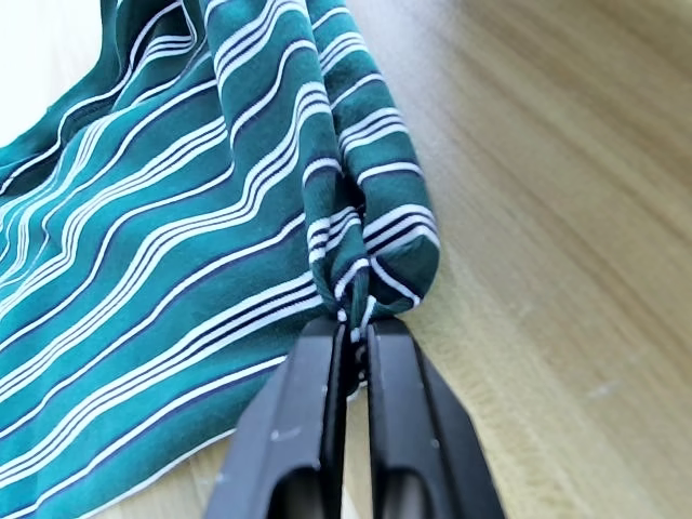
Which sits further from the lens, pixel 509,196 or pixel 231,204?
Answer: pixel 231,204
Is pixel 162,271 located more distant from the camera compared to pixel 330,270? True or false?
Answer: true
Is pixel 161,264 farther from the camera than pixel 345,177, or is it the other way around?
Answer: pixel 161,264
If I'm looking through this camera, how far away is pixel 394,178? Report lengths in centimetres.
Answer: 9.5 centimeters
